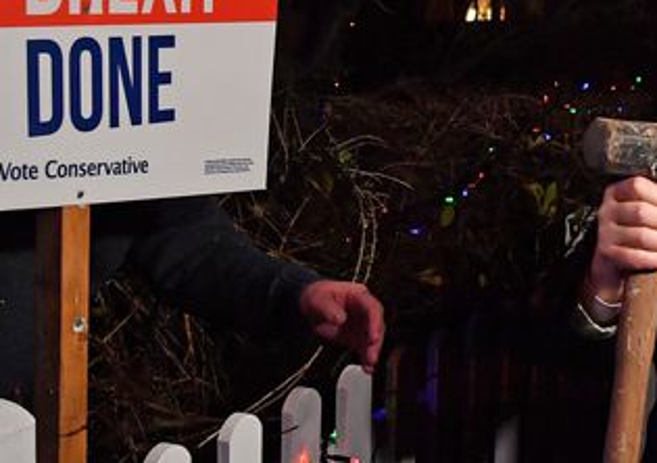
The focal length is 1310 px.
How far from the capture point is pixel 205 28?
2222mm

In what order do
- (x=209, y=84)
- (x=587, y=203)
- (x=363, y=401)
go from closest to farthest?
(x=209, y=84) → (x=363, y=401) → (x=587, y=203)

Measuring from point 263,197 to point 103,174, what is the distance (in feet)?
6.12

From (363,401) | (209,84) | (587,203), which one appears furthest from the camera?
(587,203)

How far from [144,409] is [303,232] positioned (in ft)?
2.60

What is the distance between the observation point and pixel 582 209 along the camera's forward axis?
4482 millimetres

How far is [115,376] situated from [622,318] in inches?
58.3

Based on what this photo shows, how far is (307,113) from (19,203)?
8.28 feet

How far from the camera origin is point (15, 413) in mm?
1922

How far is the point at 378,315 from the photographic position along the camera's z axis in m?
2.51

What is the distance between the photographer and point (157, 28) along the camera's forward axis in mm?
2132

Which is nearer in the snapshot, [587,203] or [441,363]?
[441,363]

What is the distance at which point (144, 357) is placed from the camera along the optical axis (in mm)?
3535

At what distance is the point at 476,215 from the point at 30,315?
206 centimetres

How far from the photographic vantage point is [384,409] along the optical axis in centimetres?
294

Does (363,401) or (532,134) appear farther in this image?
(532,134)

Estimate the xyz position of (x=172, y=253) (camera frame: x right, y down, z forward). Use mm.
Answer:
(-326, 45, 2725)

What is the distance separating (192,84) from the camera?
86.6 inches

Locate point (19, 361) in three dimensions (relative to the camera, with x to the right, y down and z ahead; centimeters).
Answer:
(-58, 25, 248)

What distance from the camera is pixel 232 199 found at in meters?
3.85

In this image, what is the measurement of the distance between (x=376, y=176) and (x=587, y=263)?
1.71m

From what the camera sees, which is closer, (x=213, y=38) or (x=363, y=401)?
(x=213, y=38)

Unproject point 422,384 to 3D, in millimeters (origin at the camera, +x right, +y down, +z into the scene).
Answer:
(217, 354, 3036)
